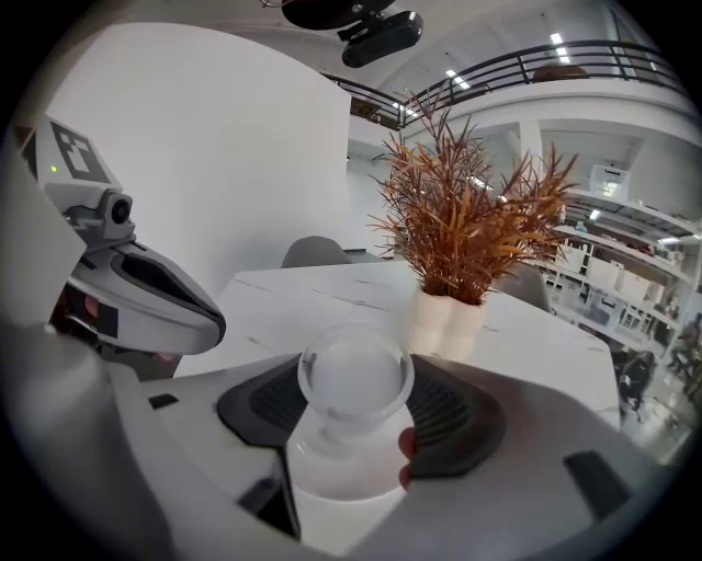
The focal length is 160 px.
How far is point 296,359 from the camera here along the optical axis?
0.087 m

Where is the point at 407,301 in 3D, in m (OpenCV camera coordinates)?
(0.117, 0.056, 0.346)

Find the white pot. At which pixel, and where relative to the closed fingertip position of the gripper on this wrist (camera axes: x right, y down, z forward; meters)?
[445,319], offset (0.103, -0.008, 0.049)

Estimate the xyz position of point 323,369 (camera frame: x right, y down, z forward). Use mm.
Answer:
(-17, 52, 84)

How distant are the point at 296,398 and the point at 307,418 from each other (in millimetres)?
82

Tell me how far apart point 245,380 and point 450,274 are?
170 mm

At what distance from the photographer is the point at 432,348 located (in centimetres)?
17.4

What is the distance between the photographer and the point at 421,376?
0.075 metres

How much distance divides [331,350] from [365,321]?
0.189 m

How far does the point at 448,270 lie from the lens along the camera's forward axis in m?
0.144

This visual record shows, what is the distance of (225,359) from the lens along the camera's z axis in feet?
0.545

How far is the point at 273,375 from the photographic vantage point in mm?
65

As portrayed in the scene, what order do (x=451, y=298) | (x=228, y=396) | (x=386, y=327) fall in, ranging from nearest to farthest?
(x=228, y=396), (x=451, y=298), (x=386, y=327)

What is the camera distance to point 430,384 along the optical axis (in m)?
0.068

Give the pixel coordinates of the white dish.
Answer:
[340,482]

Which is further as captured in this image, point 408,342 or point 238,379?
point 408,342

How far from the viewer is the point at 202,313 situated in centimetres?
8.5

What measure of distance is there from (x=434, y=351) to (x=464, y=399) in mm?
139

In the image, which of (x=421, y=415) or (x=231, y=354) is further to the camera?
(x=231, y=354)
